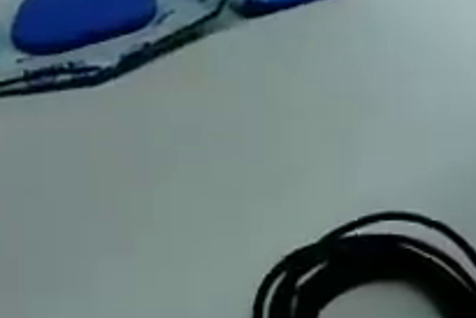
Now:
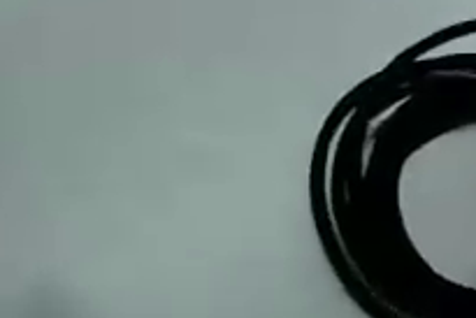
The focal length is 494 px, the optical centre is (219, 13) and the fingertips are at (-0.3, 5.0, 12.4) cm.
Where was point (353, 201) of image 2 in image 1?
out of view
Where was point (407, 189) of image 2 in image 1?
out of view
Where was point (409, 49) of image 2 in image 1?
[326, 235]
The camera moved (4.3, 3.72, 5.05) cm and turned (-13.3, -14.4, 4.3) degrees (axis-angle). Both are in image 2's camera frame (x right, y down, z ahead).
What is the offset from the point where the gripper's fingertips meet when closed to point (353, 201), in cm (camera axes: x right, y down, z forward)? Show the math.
In image 1: out of view, so can't triangulate
Depth ≈ 14.0 cm
Right of the camera ≈ 4.1 cm
Down from the camera ≈ 5.8 cm
Offset = (right, down, depth) - fingertips = (4.1, 5.8, 14.0) - (-0.3, 5.0, 12.4) = (4.4, 0.8, 1.6) cm
Between the fingers? no
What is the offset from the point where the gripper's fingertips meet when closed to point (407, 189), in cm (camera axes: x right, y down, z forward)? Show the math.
In image 1: out of view, so can't triangulate
Depth ≈ 14.3 cm
Right of the camera ≈ 6.0 cm
Down from the camera ≈ 5.6 cm
Offset = (right, down, depth) - fingertips = (6.0, 5.6, 14.3) - (-0.3, 5.0, 12.4) = (6.3, 0.6, 1.9) cm
Between the fingers? no
